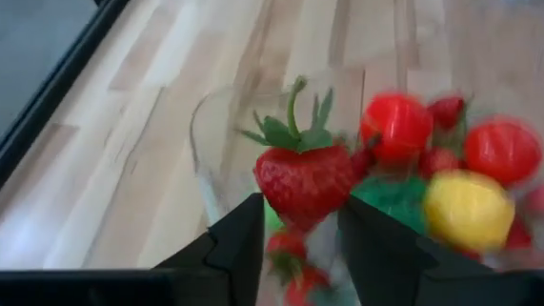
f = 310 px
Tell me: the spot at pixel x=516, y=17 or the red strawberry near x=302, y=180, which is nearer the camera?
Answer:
the red strawberry near x=302, y=180
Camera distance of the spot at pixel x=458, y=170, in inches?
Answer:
roughly 9.3 inches
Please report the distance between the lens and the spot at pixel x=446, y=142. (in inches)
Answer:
roughly 10.1 inches
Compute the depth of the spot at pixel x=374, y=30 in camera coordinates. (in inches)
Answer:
roughly 14.4 inches
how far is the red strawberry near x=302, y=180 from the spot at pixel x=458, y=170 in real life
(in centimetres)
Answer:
roughly 19.4 centimetres
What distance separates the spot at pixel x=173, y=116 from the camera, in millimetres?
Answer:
roughly 343 millimetres
